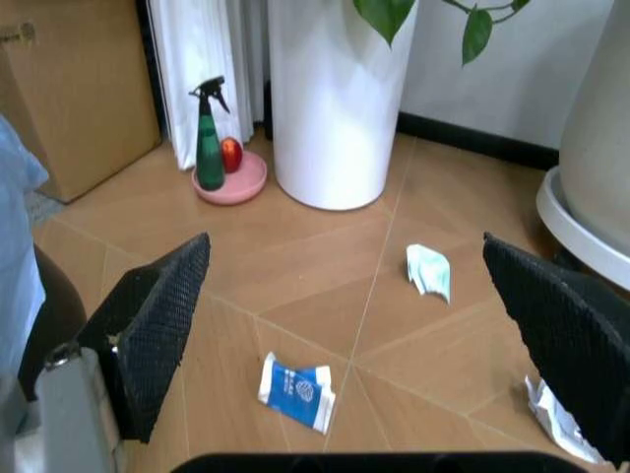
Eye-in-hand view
- How much farther into the scene does the spot at (x=483, y=208) lie than the spot at (x=35, y=74)? (Unit: metres) Format: JSON
- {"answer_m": 0.209}
- How far does the camera sit from the spot at (x=154, y=356)? (Unit: metres) Format: JSON
- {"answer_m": 0.080}
- Along the viewing direction, how far away is the spot at (x=559, y=244)? (Unit: metres) Format: JSON
- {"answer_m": 0.815}
